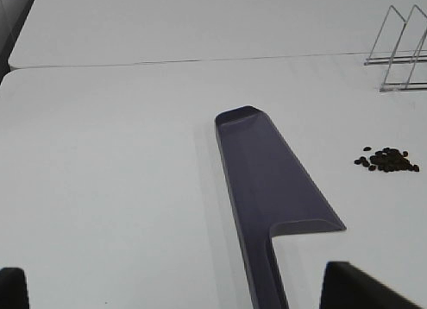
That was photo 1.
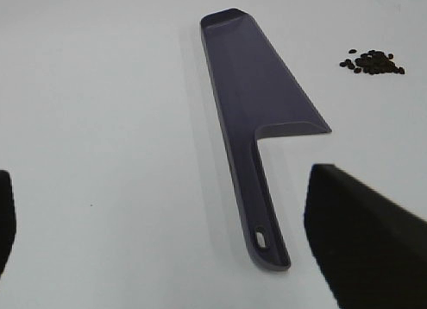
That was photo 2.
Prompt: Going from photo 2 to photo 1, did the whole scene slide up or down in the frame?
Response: down

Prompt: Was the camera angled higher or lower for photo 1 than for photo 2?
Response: higher

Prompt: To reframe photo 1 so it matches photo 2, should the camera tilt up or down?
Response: down

